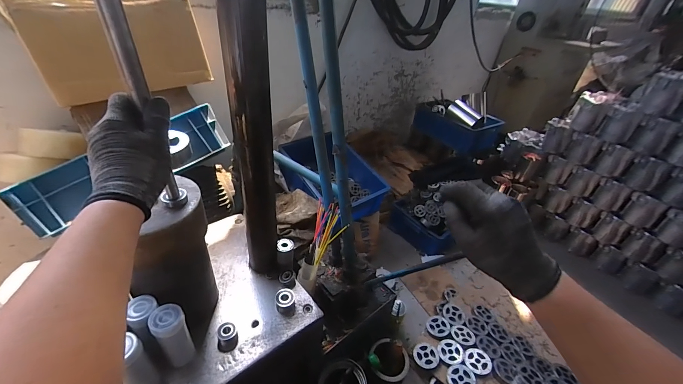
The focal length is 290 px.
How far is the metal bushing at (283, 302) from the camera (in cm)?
58.9
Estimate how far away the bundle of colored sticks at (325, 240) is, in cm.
71.0
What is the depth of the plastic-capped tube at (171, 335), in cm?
46.9
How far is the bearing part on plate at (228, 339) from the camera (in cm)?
52.8
